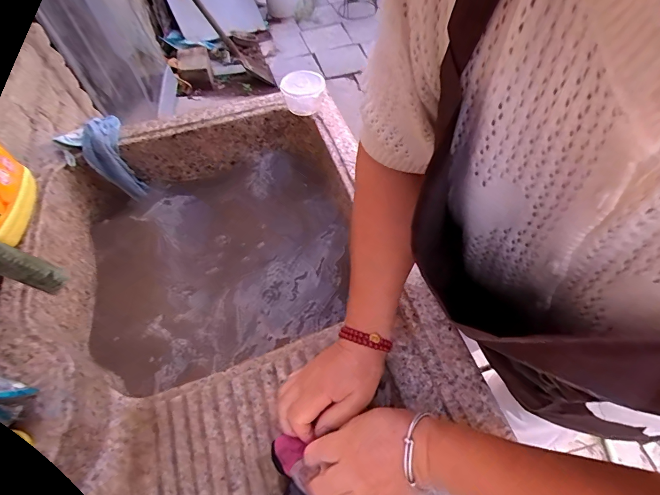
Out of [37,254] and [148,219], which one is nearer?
[37,254]

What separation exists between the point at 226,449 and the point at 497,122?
0.442 m

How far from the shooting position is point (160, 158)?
0.686 metres

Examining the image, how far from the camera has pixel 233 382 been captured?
47.7 centimetres

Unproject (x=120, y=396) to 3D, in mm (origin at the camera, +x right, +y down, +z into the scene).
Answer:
(-272, 193, 482)

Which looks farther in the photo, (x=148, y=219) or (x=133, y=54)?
(x=133, y=54)

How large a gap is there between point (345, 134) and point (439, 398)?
43.5 cm

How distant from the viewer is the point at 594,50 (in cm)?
14.7

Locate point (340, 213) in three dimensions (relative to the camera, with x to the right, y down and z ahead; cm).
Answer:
(1.9, -5.8, 64.5)

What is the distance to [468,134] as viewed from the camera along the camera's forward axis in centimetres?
21.9

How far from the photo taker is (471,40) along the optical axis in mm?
183

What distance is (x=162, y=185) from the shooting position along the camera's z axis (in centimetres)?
71.2

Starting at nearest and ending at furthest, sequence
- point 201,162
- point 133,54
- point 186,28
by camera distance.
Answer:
point 201,162
point 133,54
point 186,28

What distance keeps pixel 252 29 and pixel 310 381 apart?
2.234m

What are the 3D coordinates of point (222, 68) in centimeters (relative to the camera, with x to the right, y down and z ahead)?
(-58.8, -98.2, 203.9)

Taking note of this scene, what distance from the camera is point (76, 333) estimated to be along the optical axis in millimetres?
561

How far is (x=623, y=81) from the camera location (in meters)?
0.138

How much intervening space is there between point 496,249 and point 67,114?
1.082m

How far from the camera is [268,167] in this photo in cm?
74.6

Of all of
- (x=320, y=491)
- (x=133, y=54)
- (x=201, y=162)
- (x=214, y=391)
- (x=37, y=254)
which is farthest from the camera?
(x=133, y=54)

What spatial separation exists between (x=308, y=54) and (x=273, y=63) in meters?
0.224

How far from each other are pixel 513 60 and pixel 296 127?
0.587 meters

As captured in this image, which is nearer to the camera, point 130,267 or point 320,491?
point 320,491
